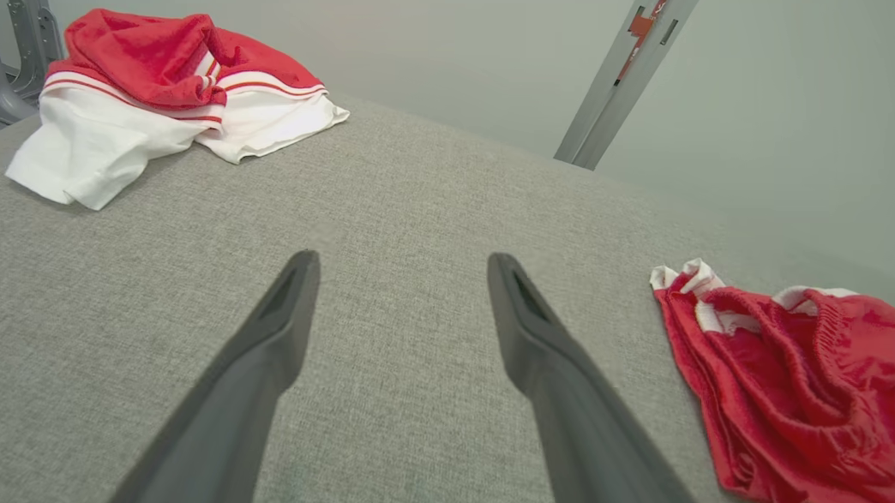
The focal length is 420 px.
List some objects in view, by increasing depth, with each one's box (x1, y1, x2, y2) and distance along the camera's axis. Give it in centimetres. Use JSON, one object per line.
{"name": "red and white garment", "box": [6, 9, 349, 210], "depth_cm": 27.3}
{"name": "red velvet garment", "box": [48, 9, 323, 111], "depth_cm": 33.1}

